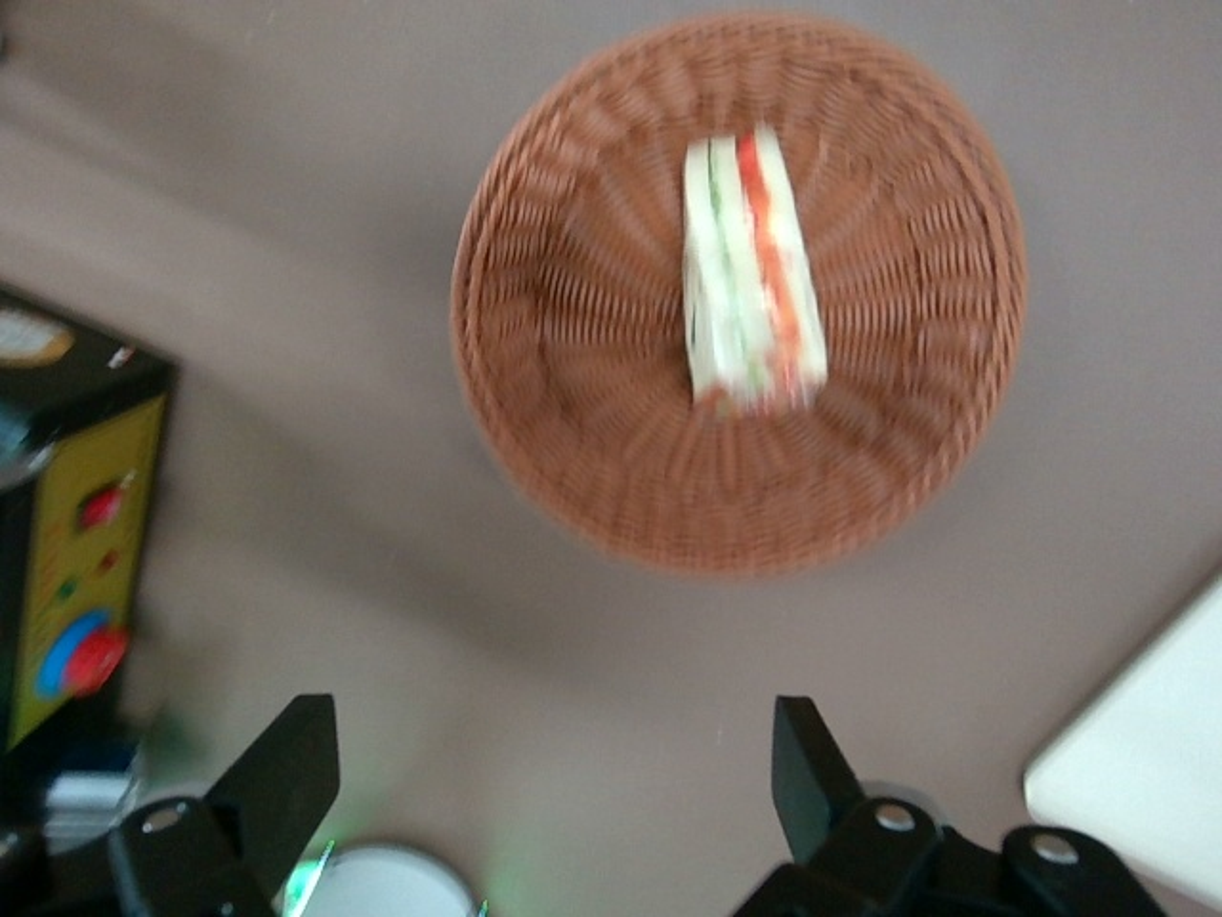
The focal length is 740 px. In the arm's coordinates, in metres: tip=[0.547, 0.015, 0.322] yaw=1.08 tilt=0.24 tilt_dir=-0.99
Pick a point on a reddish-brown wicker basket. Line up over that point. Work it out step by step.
Reddish-brown wicker basket: at (569, 249)
Spot straight below the gripper: (650, 374)
Gap right in the image ≈ -0.047 m
Gap up in the image ≈ 0.071 m
Image right, in the arm's axes = (cos(yaw), sin(yaw)) = (cos(1.08), sin(1.08)) = (0.471, 0.882)
Image up, in the arm's axes = (-sin(yaw), cos(yaw)) = (-0.882, 0.471)
Move = gap right × image right + gap up × image up = -0.047 × (0.471, 0.882) + 0.071 × (-0.882, 0.471) = (-0.085, -0.008) m
New position = tip + move = (0.547, 0.015) + (-0.085, -0.008) = (0.462, 0.007) m
Distance to move = √((-0.085)² + (-0.008)²) = 0.085 m
Lined up before moving (within 0.02 m)? 0.085 ≥ 0.02, so no
